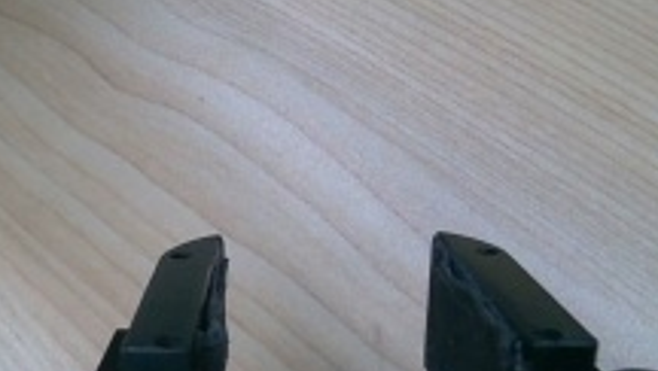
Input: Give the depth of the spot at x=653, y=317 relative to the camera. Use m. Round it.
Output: 0.14
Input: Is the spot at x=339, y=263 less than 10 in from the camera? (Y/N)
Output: Y
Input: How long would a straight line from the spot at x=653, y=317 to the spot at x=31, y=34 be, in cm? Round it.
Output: 17
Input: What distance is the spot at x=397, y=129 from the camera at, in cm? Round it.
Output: 16
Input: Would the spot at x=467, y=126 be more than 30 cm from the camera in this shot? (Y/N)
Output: N
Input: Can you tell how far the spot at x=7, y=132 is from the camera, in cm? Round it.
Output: 17
